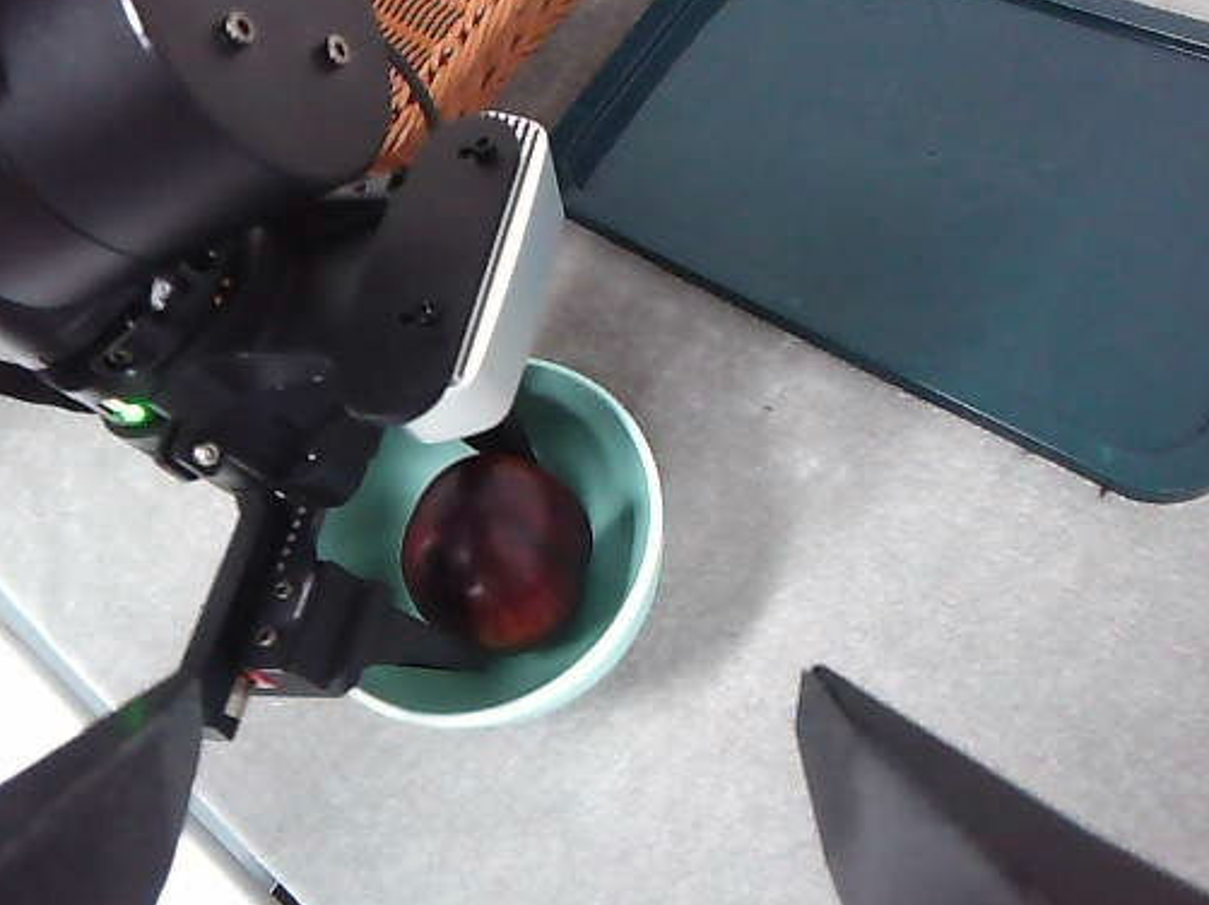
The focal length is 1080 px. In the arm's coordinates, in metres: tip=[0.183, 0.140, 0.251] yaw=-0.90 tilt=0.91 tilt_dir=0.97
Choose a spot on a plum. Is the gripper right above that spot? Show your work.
Plum: at (494, 549)
Where the gripper would land: (779, 899)
Error right in the picture ≈ -0.060 m
Error up in the picture ≈ 0.088 m
Picture right, in the arm's axes = (cos(yaw), sin(yaw)) = (cos(-0.90), sin(-0.90)) = (0.622, -0.783)
Picture up, in the arm's axes = (-sin(yaw), cos(yaw)) = (0.783, 0.622)
Move = error right × picture right + error up × picture up = -0.060 × (0.622, -0.783) + 0.088 × (0.783, 0.622) = (0.032, 0.102) m
Target = tip + move = (0.183, 0.140) + (0.032, 0.102) = (0.215, 0.242) m
Length of the move = √(0.032² + 0.102²) = 0.107 m
Lined up (within 0.02 m)? 0.107 ≥ 0.02, so no
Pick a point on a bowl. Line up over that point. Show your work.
Bowl: at (632, 499)
Where the gripper would land: (779, 899)
Error right in the picture ≈ -0.024 m
Error up in the picture ≈ 0.108 m
Picture right, in the arm's axes = (cos(yaw), sin(yaw)) = (cos(-0.90), sin(-0.90)) = (0.622, -0.783)
Picture up, in the arm's axes = (-sin(yaw), cos(yaw)) = (0.783, 0.622)
Move = error right × picture right + error up × picture up = -0.024 × (0.622, -0.783) + 0.108 × (0.783, 0.622) = (0.070, 0.086) m
Target = tip + move = (0.183, 0.140) + (0.070, 0.086) = (0.253, 0.226) m
Length of the move = √(0.070² + 0.086²) = 0.111 m
Lined up before the move (within 0.02 m)? 0.111 ≥ 0.02, so no
